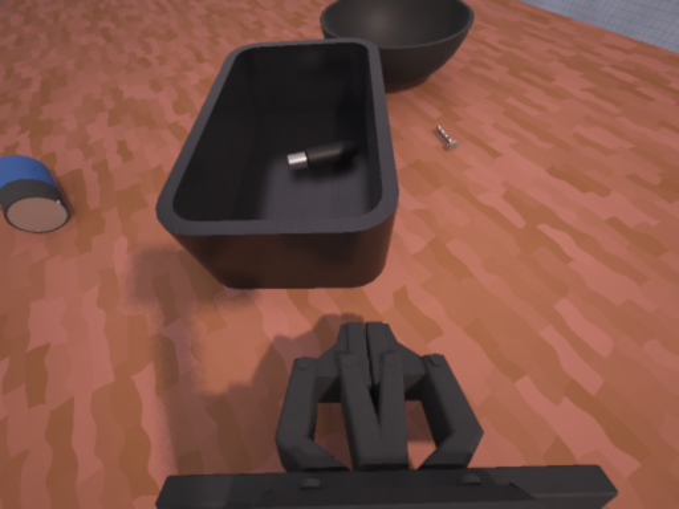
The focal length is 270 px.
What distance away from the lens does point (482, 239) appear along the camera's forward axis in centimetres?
15.0

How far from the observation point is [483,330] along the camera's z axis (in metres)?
0.124

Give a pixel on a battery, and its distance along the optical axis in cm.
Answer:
(31, 195), 15.0 cm

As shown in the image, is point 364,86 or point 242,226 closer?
point 242,226

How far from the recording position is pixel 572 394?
0.359 ft

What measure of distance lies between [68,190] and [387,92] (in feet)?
0.830

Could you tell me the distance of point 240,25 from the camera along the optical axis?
0.323 meters

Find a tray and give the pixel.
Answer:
(256, 182)

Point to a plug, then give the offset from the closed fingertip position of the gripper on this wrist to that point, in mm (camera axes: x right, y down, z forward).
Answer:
[322,155], offset (-21, -97, 60)

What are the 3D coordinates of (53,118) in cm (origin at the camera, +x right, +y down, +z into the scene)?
(-25.0, -11.9, 23.5)

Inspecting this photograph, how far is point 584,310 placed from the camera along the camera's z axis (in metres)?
0.127

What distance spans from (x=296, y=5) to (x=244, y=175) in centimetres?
31.6

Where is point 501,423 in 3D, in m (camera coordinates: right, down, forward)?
(0.064, 0.066, 0.105)

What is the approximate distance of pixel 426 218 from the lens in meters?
0.159

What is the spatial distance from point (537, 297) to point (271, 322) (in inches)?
5.12

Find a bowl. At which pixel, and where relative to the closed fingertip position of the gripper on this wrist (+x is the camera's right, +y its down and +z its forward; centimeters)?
(402,31), offset (5.0, -24.8, 14.6)

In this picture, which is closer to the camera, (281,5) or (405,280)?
(405,280)

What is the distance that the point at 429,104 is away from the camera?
22.0 centimetres

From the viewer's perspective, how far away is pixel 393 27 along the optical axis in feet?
0.847

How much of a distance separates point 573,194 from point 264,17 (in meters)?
0.386

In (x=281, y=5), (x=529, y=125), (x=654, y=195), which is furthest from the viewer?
(x=281, y=5)

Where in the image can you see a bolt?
[451,145]
